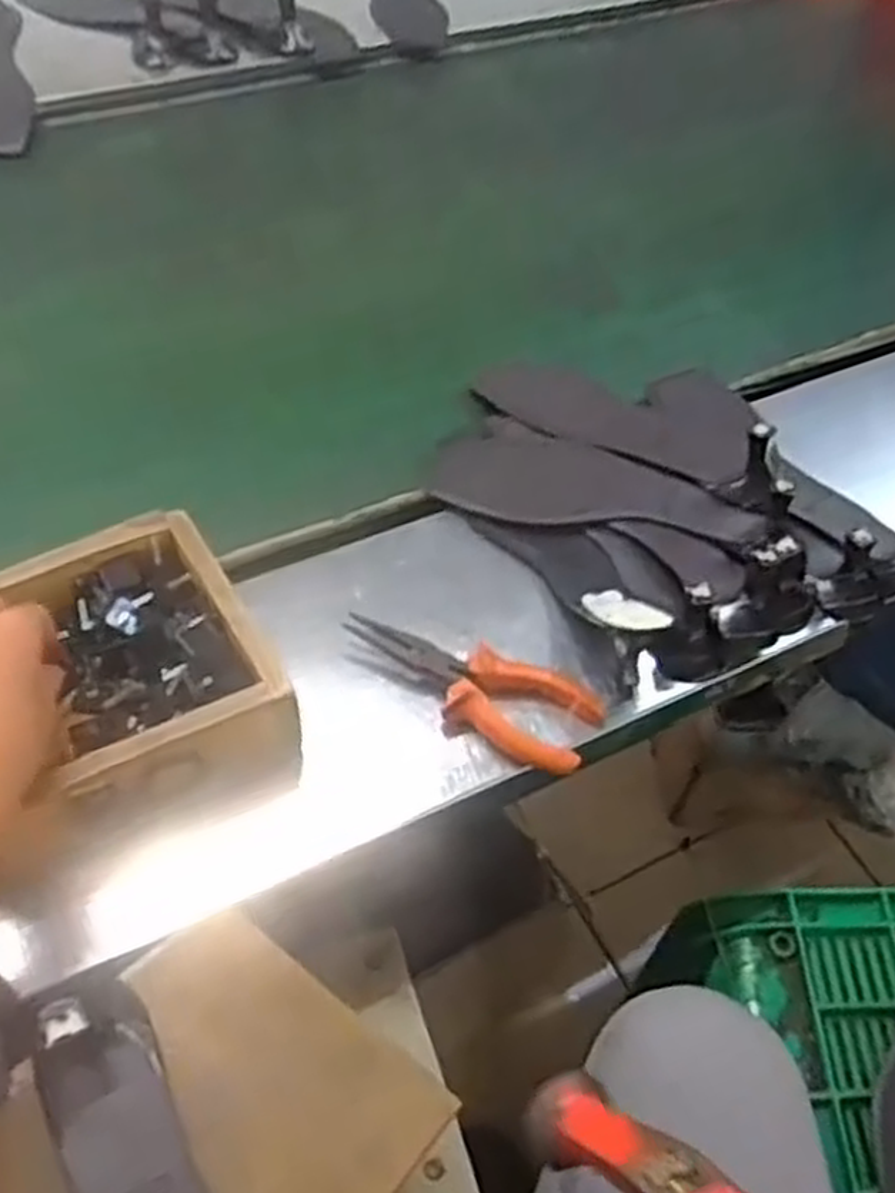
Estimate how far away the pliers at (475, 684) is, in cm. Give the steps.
Opposite edges: (347, 629), (604, 720)
Physical size across the line of sight ≈ 15.9 cm
Size in pixels = √((604 − 347)² + (720 − 629)²) = 273 px
Focal length ≈ 1030 px
Depth = focal length × physical size ÷ size in pixels = 1030 × 15.9 ÷ 273 = 60.0 cm
